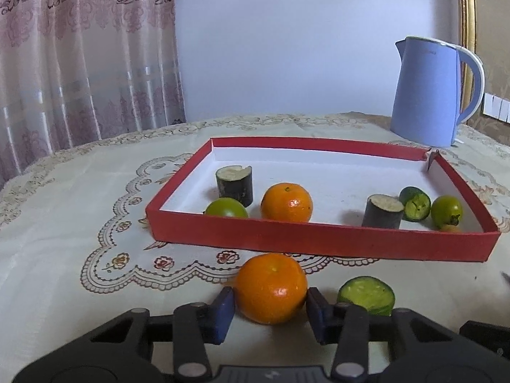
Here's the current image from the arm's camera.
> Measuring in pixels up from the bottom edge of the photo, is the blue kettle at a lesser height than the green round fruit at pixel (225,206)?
no
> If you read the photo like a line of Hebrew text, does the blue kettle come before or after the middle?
before
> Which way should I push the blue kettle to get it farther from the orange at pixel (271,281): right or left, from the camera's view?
right
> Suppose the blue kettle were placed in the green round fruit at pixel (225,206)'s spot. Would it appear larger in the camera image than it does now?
yes
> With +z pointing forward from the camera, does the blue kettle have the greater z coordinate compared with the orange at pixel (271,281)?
yes
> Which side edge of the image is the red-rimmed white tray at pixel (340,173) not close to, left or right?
left
